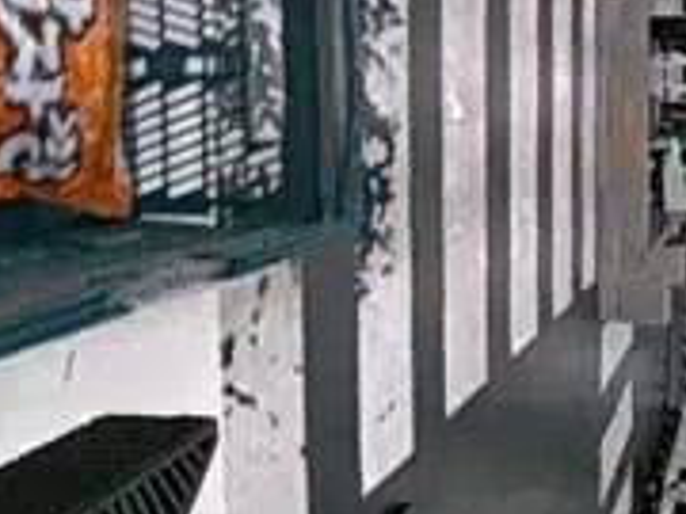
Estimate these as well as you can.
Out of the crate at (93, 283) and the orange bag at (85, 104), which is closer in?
the crate
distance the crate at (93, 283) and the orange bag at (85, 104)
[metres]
0.134m
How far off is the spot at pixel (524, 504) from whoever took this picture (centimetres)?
444.7cm
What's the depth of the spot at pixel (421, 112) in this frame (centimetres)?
293.0cm
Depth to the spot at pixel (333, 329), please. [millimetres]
2422mm
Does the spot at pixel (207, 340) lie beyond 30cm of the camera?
yes
